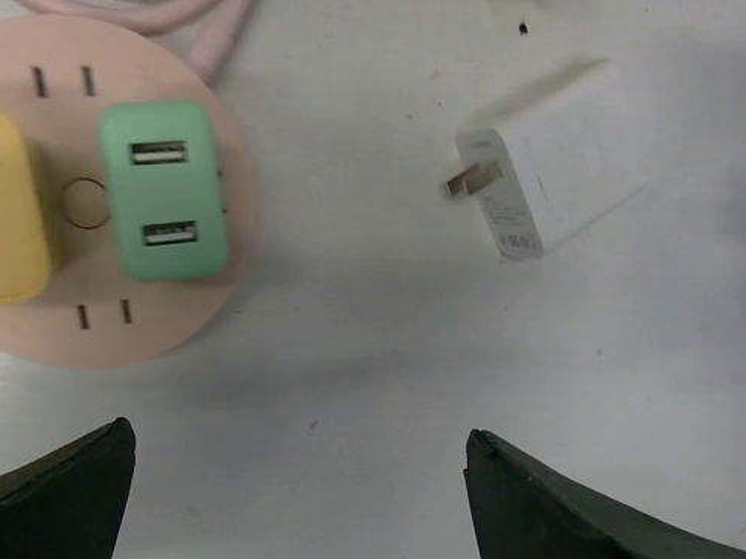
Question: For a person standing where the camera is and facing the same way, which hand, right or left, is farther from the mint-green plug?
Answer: Right

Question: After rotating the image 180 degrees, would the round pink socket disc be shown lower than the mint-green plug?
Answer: No

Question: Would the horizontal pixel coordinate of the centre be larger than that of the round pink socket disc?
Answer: Yes

